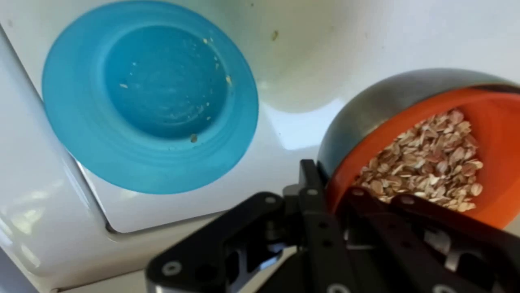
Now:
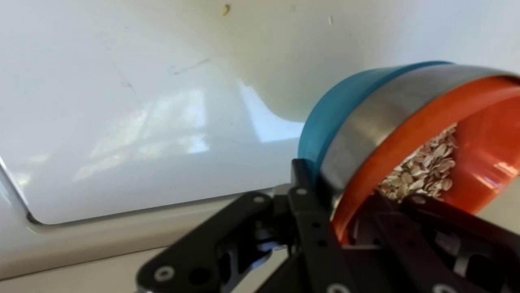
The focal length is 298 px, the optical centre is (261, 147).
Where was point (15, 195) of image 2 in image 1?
[96, 205]
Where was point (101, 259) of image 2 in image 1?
hidden
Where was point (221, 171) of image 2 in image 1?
[270, 177]
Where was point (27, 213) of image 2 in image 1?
[106, 223]
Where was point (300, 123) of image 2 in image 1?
hidden
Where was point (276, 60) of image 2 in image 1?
[318, 73]
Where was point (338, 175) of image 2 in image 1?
moved
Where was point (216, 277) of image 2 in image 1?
on the gripper
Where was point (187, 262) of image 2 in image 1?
on the gripper
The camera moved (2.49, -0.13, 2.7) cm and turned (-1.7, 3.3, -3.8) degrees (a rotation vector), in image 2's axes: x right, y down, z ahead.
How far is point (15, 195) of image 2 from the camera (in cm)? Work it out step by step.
Same point in image 1: (96, 205)
Lens distortion: small
With the camera's turn undone = (96, 205) rotated by (1.7, -3.3, 3.8) degrees = (70, 186)
Disparity in x = 70 − 15 = 55 px
Pixels from centre = 70 − 261 = -191 px
Depth = (focal length × move right − pixels from centre × move ahead) ÷ disparity = (298 × 2.49 − (-191) × 2.7) ÷ 55 = (742.02 − (-515.7)) ÷ 55 = 1257.72 ÷ 55 = 22.9 cm
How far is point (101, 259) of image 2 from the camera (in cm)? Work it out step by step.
Same point in image 1: hidden, so can't triangulate
Depth ≈ 27.5 cm
